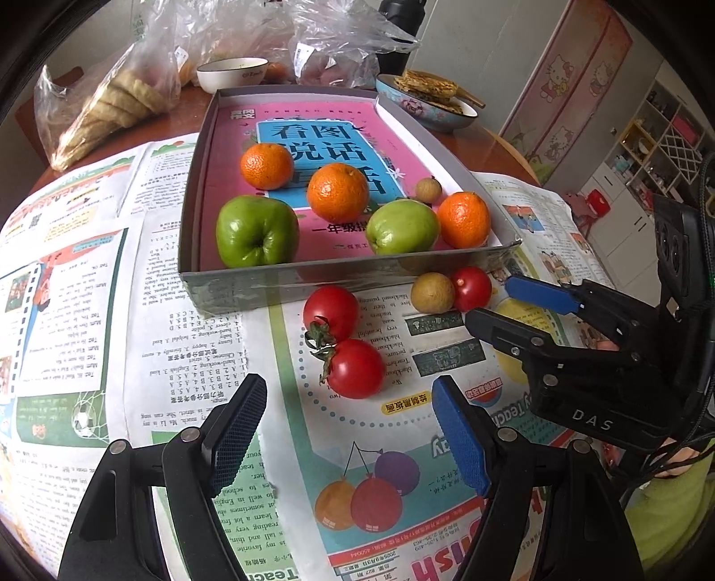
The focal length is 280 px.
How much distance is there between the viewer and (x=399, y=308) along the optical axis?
0.17 m

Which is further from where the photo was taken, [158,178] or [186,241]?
[158,178]

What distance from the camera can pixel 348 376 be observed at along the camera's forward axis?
0.12 m

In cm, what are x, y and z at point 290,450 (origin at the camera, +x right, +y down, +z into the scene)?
(-2.9, 6.8, 11.6)

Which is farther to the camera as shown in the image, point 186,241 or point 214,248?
point 214,248

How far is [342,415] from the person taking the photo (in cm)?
13.0

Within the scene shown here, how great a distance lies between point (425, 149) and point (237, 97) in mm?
243

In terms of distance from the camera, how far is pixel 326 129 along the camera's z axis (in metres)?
0.26

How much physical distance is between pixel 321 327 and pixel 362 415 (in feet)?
0.16

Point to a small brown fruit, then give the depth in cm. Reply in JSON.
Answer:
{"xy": [428, 189], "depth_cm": 20.5}

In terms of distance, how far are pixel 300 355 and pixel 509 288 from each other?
0.515 ft

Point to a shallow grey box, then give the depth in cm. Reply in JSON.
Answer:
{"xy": [313, 279], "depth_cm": 13.7}

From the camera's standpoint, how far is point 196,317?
0.456 feet

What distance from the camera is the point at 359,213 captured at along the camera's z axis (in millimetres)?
172

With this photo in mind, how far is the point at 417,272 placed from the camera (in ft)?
0.54

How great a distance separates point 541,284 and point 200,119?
414mm

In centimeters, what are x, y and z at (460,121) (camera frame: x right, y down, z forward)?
(16.6, -28.3, 33.2)

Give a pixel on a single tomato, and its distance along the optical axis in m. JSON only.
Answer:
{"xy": [470, 288], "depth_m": 0.161}

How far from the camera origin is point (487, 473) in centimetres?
6.0

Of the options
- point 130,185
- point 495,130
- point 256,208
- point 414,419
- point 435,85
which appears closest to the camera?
point 256,208
